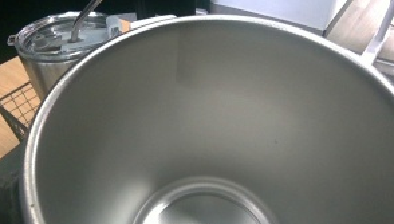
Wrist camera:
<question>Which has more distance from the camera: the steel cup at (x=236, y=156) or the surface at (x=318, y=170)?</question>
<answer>The steel cup at (x=236, y=156)</answer>
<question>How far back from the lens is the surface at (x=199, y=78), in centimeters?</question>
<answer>10.2 centimeters</answer>
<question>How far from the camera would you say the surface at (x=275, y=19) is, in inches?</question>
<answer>71.2 inches</answer>
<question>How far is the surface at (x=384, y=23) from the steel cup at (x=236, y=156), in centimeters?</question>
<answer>180.9 centimeters</answer>
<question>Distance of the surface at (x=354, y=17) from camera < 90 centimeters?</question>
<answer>No</answer>
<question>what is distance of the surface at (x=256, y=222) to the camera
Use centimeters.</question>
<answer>11.2 centimeters</answer>
